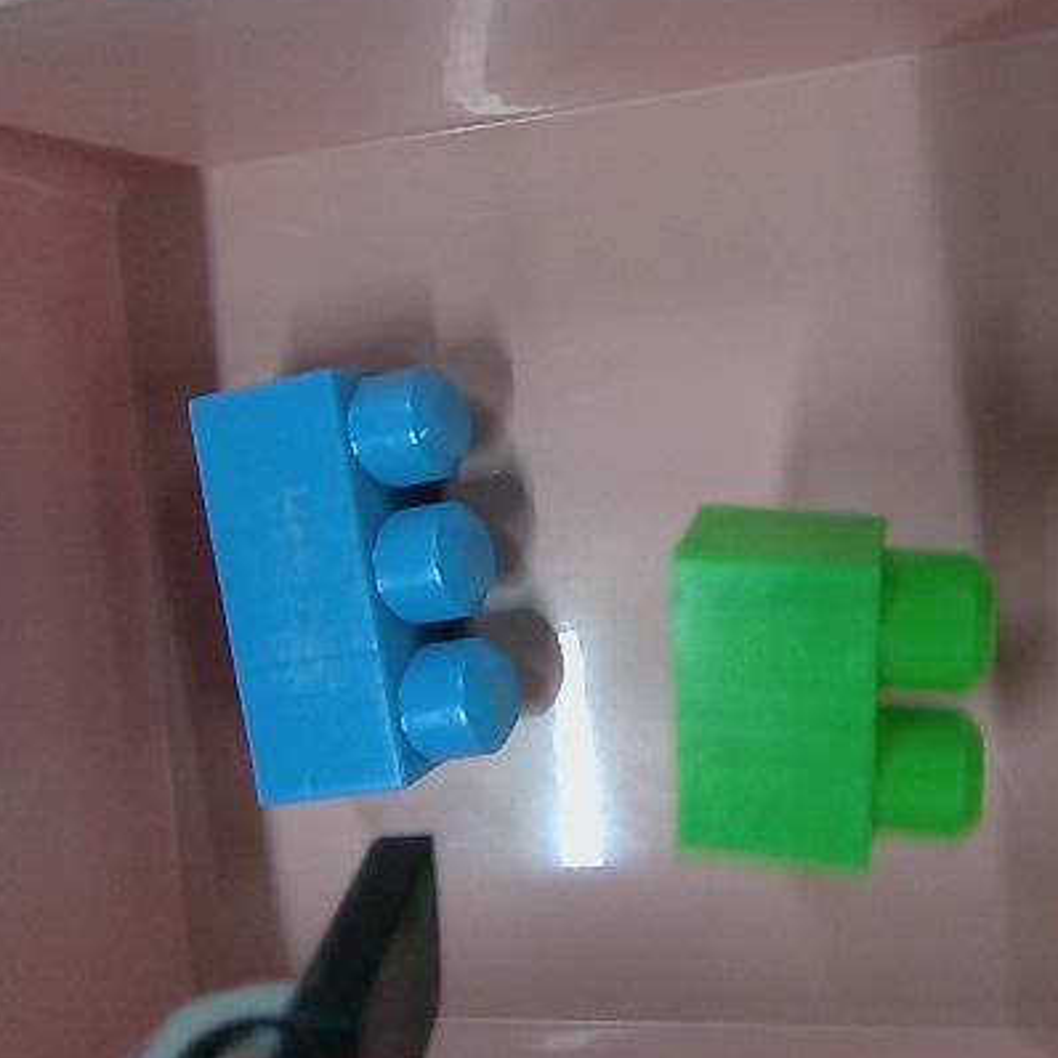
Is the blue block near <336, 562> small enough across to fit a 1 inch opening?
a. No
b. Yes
a.
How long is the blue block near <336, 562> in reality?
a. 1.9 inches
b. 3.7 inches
b.
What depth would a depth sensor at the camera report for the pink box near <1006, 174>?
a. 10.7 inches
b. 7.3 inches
a.
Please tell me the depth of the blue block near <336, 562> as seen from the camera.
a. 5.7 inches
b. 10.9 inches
b.
